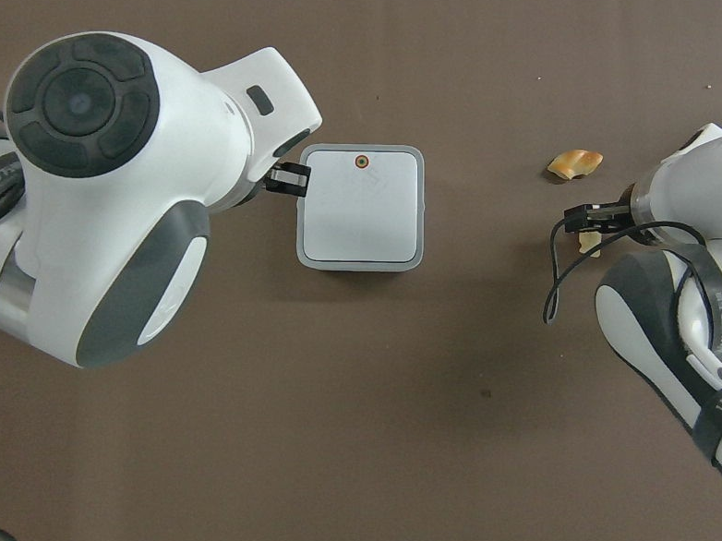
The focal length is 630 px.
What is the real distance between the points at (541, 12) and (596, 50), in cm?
9.8
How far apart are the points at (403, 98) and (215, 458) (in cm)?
54.9
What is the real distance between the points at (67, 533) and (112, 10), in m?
0.713
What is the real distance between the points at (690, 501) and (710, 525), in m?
0.039
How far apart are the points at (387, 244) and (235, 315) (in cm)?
24.9
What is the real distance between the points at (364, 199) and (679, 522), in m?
0.591
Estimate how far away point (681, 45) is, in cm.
92.3
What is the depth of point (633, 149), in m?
0.895
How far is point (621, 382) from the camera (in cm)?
85.0
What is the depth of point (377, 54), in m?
0.916
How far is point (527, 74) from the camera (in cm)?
91.6
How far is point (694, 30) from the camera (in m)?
0.927
